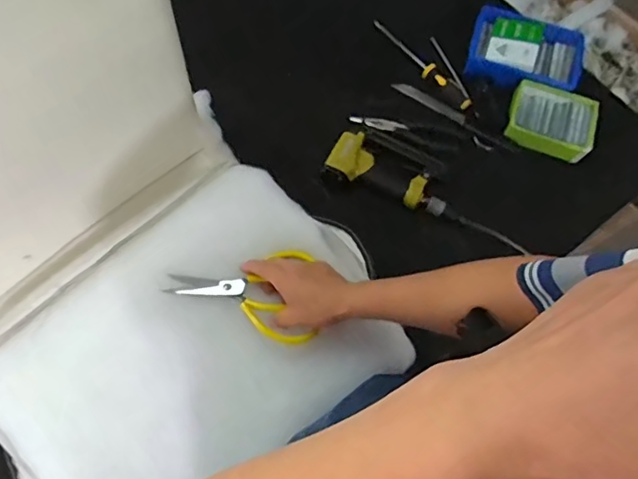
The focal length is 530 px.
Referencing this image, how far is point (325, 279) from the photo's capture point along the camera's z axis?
67.2cm

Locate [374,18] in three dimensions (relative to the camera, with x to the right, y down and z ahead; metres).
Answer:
(0.108, -0.434, 1.056)

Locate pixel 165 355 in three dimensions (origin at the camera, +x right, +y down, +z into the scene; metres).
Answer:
(-0.199, 0.149, 0.677)

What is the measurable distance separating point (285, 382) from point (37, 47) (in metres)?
0.508

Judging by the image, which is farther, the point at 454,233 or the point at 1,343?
the point at 454,233

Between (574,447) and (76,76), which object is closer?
(574,447)

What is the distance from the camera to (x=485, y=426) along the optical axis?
8.33 inches

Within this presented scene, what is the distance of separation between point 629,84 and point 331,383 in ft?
3.649

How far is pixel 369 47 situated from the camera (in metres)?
1.058

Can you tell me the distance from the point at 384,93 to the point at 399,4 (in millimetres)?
173

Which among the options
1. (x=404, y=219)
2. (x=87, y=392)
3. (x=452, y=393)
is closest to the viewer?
(x=452, y=393)

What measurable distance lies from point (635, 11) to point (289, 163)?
2131 millimetres

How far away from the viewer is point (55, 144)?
2.271 feet

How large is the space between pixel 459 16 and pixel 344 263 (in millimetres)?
587

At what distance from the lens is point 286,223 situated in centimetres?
76.0

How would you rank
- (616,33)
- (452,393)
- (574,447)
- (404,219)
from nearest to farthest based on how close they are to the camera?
(574,447)
(452,393)
(404,219)
(616,33)

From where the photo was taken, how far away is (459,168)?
105.1cm

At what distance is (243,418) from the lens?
689 millimetres

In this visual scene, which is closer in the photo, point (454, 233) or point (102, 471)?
point (102, 471)

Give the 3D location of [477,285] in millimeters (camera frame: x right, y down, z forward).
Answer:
(159, 47, 552)

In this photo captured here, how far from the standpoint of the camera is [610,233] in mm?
1223

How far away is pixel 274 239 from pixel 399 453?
552 mm

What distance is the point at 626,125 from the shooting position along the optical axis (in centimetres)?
109.9
